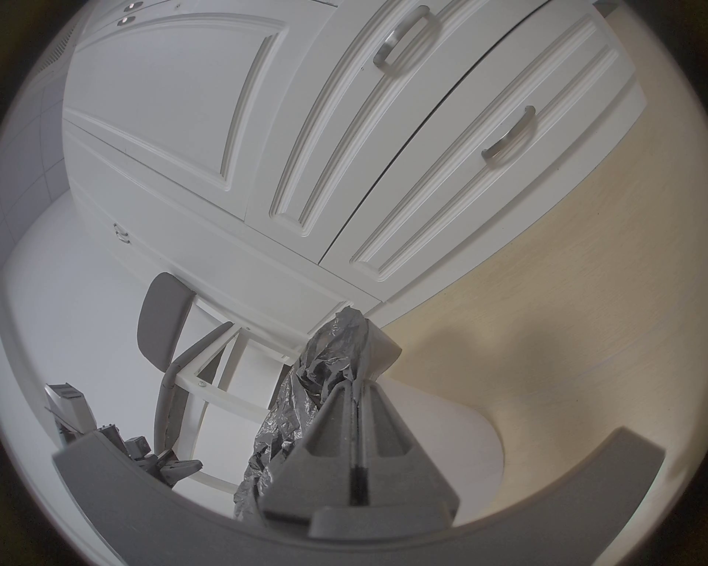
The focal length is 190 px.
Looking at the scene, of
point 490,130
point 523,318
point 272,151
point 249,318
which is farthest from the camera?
point 249,318

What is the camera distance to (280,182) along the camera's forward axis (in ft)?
0.941

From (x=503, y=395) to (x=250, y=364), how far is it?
1252mm

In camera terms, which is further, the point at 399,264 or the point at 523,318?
the point at 399,264

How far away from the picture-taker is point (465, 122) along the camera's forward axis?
181mm

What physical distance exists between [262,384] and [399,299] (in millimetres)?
1070

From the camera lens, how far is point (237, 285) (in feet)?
1.714

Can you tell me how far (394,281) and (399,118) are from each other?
11.73 inches

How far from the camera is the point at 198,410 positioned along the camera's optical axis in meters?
0.264

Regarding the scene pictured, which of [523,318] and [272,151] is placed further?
[272,151]

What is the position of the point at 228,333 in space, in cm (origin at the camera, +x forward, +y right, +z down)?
(51.5, -38.8, 15.3)

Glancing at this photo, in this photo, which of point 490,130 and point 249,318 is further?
point 249,318

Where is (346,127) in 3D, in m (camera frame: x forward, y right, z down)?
(0.216, -0.009, -0.212)

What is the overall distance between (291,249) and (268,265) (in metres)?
0.093

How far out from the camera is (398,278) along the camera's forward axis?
15.69 inches

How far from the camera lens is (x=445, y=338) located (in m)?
0.343

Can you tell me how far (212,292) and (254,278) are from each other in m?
0.263

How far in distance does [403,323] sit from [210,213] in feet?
1.749

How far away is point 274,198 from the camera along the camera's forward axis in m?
0.310

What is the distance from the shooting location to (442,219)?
0.291 m

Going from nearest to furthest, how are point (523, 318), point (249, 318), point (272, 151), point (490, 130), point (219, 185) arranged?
point (490, 130)
point (523, 318)
point (272, 151)
point (219, 185)
point (249, 318)

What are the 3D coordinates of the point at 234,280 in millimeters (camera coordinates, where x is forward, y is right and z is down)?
(507, -351, -9)

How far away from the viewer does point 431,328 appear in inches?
15.28
